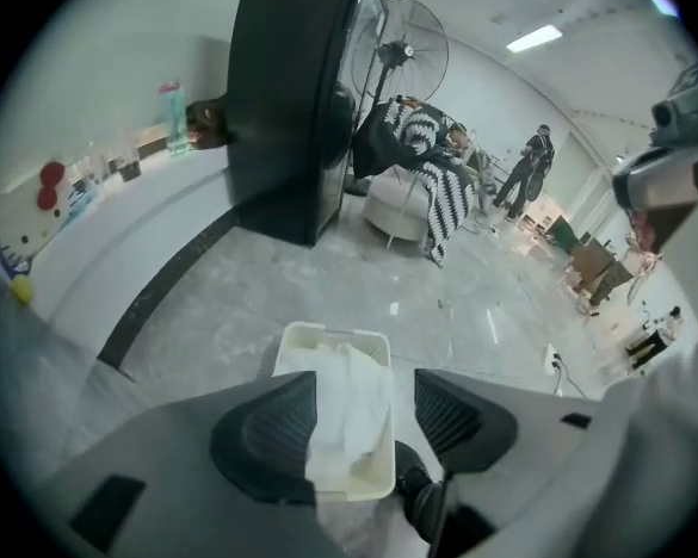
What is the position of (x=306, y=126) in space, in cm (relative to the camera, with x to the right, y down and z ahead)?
(-13.9, -46.3, 45.1)

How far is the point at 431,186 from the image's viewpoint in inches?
22.48

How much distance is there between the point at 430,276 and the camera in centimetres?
87.3

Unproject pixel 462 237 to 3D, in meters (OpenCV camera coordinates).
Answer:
(0.921, -0.343, 1.287)

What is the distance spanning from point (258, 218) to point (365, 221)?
61.4 cm

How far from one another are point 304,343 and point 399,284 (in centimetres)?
49.9

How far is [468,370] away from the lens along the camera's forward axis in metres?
0.564

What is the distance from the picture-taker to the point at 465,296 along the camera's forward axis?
2.740ft

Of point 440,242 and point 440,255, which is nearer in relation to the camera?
point 440,242

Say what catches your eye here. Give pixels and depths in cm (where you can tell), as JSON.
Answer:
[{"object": "basket", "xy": [300, 334], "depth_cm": 43.4}, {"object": "towel", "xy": [344, 417]}]

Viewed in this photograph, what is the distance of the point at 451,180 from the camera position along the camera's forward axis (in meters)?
0.610

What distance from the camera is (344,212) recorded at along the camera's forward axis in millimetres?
1101

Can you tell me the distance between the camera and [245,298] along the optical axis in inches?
23.17

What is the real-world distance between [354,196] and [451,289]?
0.959m

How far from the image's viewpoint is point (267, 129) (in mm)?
476

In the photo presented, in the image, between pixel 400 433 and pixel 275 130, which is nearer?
pixel 400 433

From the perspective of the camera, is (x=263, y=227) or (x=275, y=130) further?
(x=263, y=227)

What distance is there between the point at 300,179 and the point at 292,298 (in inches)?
16.72
